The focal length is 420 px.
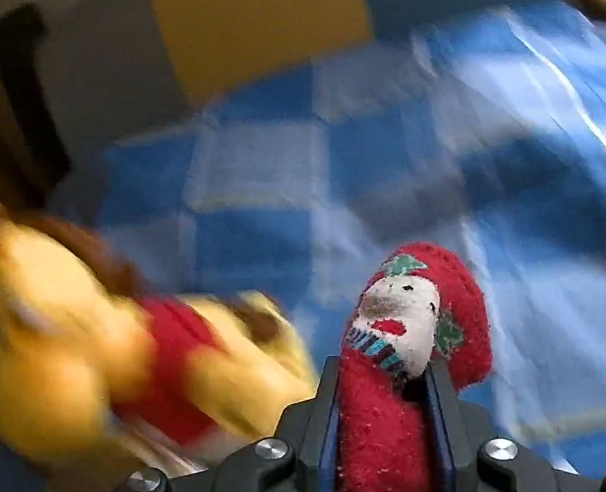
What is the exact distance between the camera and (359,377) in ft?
0.32

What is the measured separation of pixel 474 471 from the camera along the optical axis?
6.5 cm

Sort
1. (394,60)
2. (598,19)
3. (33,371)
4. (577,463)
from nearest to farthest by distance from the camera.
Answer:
(33,371)
(577,463)
(394,60)
(598,19)

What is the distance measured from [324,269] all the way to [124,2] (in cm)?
68.9

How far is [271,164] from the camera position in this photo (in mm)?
560

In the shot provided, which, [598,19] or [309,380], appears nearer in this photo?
[309,380]

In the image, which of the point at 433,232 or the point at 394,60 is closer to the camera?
the point at 433,232

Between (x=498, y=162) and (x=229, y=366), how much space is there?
0.34 meters

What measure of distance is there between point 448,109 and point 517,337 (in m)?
0.30

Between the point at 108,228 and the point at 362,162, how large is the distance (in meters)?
0.37

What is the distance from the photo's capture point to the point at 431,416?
8.7cm

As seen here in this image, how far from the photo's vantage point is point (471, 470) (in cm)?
6.5

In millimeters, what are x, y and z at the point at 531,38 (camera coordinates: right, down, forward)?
(338, -331, 520)

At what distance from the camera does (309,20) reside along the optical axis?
2.189 feet

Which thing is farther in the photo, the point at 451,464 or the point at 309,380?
the point at 309,380

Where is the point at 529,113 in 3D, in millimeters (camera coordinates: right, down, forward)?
(243, -151, 395)

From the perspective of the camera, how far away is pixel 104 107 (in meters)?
0.81

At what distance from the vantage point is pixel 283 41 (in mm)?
693

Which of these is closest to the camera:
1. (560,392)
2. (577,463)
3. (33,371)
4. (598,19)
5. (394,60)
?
(33,371)

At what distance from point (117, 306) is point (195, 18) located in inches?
25.94

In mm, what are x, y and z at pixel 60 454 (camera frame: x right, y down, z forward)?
(-139, 109, 181)

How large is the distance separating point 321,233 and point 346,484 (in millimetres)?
420

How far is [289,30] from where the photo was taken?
681 mm
